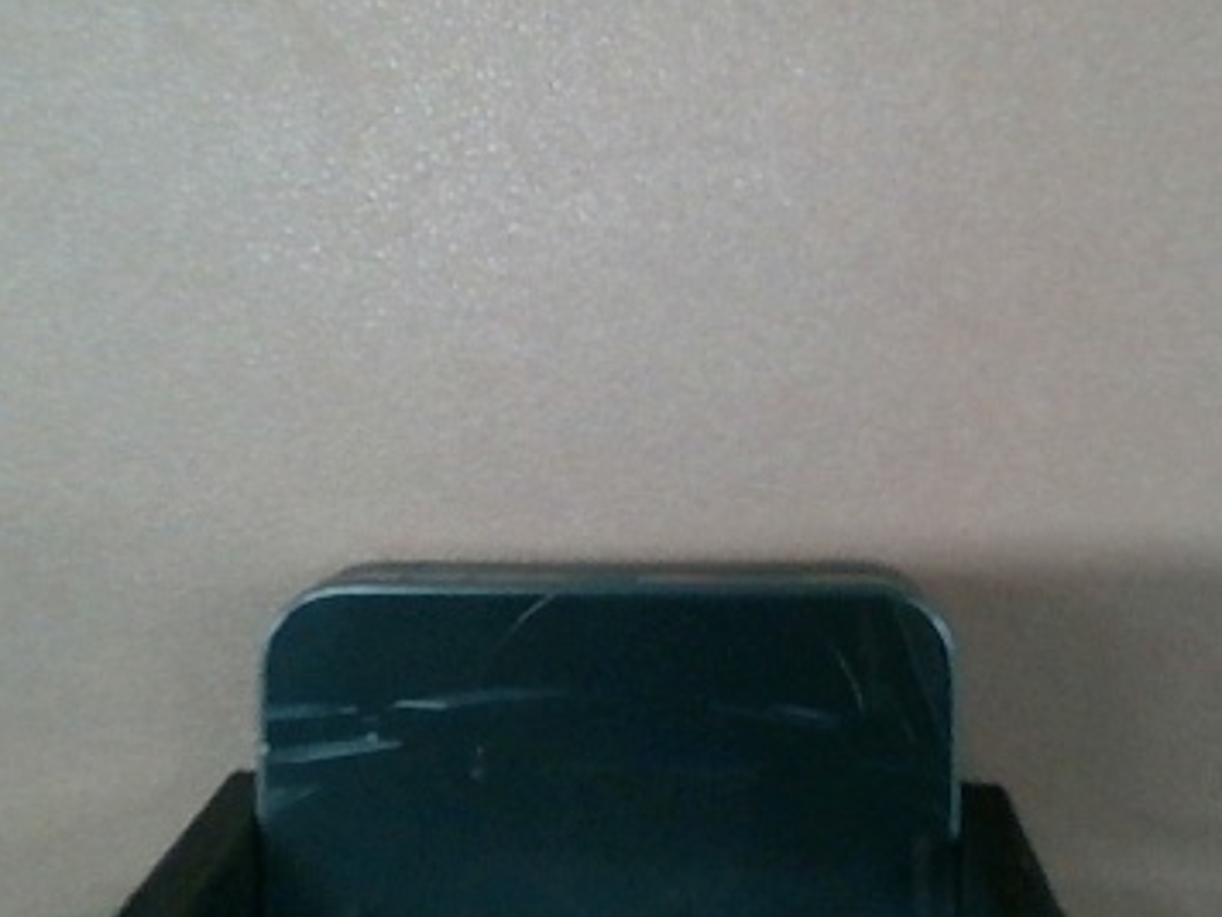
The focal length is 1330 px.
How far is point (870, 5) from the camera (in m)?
0.15
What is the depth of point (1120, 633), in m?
0.15
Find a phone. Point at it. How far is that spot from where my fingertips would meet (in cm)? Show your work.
Where the fingertips would meet: pixel (628, 832), depth ≈ 16.4 cm
Phone: pixel (612, 825), depth ≈ 13.4 cm
Ahead = object depth - fingertip depth = 13.4 - 16.4 = -3.0 cm
Right of the fingertips ≈ 0.0 cm
Down from the fingertips ≈ -1.1 cm
Total distance = sqrt(ahead^2 + right^2 + down^2) = sqrt((-3.0)^2 + 0.0^2 + (-1.1)^2) = 3.2 cm
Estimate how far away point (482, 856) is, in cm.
13.5
